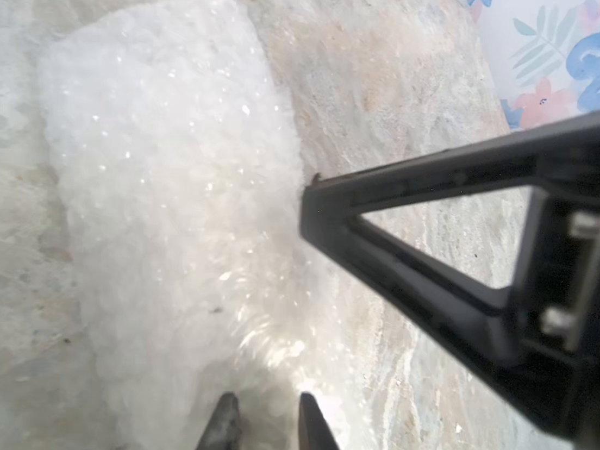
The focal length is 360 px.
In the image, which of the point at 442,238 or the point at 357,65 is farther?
the point at 442,238

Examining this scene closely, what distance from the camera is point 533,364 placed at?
87 millimetres

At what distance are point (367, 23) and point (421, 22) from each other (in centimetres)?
13.5

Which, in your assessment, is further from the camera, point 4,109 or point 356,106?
point 356,106

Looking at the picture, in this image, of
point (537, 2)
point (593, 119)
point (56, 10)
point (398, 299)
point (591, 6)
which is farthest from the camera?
point (537, 2)

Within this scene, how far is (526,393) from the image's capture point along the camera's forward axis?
0.088 meters

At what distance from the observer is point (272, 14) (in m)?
0.230

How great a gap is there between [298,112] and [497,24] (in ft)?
1.933

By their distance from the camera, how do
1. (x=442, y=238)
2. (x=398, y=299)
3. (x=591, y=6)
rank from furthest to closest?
(x=591, y=6) > (x=442, y=238) > (x=398, y=299)

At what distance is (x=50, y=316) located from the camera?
115 millimetres

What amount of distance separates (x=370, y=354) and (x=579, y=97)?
57.2 cm

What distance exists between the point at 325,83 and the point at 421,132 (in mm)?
133

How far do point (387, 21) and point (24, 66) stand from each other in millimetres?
329

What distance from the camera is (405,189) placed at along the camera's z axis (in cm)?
9.8

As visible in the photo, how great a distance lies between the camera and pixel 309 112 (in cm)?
23.3

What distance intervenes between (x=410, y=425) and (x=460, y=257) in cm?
15.2

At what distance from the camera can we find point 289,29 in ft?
0.786

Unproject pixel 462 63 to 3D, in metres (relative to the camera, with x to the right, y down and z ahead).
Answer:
(0.211, -0.198, 0.488)

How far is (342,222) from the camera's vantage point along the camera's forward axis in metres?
0.111

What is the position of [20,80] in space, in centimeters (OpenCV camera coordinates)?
(-10.2, -4.9, 12.2)

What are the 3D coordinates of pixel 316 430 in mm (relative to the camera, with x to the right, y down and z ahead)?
(3, 41, 82)

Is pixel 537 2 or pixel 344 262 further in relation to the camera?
pixel 537 2

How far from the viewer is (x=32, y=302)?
0.113 meters
